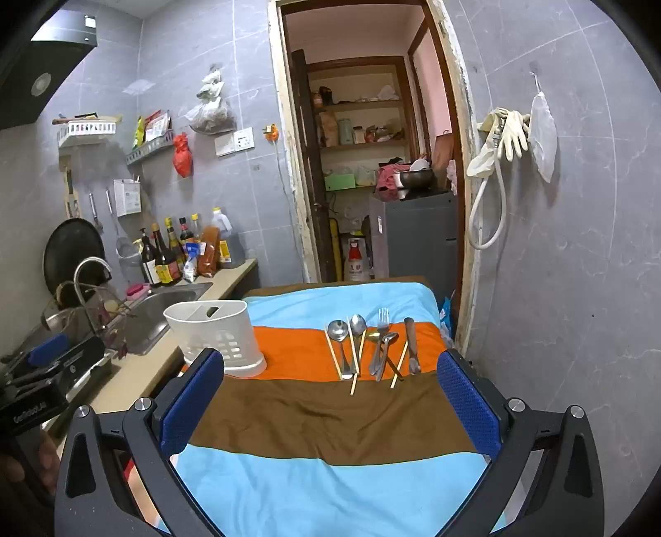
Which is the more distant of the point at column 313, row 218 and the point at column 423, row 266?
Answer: The point at column 423, row 266
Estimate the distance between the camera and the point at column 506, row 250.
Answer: About 85.9 cm
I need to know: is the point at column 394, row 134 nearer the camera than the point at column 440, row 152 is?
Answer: No
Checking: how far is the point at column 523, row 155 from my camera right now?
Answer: About 61.1 cm
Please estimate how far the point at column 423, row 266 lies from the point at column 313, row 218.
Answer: About 72.1 cm
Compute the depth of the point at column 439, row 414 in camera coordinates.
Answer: About 29.4 cm
